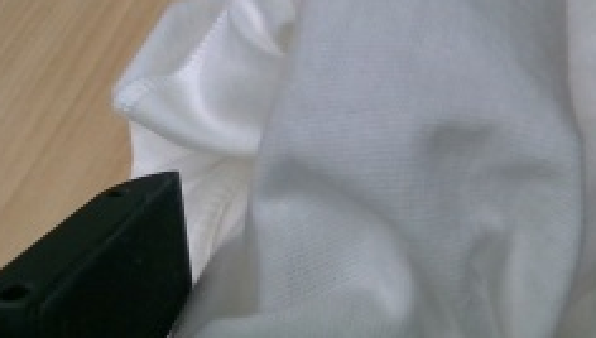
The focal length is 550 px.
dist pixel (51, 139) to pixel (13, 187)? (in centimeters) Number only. 2.6
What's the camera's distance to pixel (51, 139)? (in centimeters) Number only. 26.5
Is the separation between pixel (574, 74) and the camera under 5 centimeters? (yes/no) No.
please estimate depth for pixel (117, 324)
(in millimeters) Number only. 73
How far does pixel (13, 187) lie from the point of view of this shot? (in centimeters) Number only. 26.4
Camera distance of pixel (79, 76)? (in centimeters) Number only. 27.3
